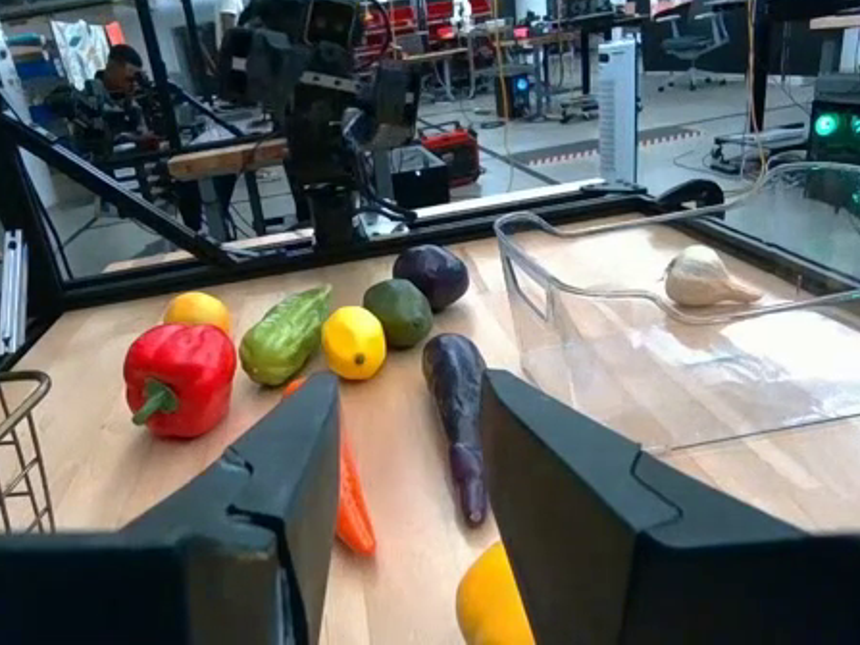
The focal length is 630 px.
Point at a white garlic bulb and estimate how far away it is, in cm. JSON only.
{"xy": [701, 285], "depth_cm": 47.9}
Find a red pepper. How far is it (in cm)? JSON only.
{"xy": [179, 366], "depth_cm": 41.6}
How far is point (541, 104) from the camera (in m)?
4.804
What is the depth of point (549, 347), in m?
0.416
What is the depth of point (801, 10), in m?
3.196
